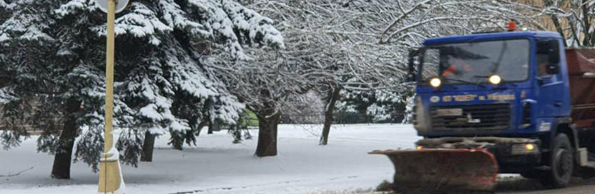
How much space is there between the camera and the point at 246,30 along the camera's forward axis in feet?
58.9

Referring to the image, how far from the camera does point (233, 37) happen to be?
17732 mm

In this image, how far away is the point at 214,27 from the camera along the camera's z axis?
1776 centimetres

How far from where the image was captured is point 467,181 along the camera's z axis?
49.2 feet

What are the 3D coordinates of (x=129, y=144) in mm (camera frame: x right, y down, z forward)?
(-3139, 893, 17633)

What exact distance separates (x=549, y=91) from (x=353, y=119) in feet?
148

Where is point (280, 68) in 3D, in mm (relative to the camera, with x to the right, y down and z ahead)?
(-398, -648, 21515)

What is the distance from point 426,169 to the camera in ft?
50.9

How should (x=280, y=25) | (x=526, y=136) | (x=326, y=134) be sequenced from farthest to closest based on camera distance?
(x=326, y=134), (x=280, y=25), (x=526, y=136)

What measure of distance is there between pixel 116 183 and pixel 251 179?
19.2 ft

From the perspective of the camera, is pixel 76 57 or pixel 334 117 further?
pixel 334 117

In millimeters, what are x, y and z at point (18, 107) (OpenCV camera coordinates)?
(-5258, 194, 17769)

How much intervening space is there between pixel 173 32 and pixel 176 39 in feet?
0.64

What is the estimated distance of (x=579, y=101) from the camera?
1704cm

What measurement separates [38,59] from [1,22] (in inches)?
38.8

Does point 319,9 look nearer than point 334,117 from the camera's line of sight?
Yes

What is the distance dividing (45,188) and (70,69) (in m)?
2.26

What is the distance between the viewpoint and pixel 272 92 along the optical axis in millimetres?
21592

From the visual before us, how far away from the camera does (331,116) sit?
97.5 feet

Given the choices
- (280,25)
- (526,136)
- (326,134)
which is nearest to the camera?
(526,136)

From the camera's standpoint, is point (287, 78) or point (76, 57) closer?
point (76, 57)

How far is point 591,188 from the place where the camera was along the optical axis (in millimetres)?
16715

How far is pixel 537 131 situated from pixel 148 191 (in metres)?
6.91
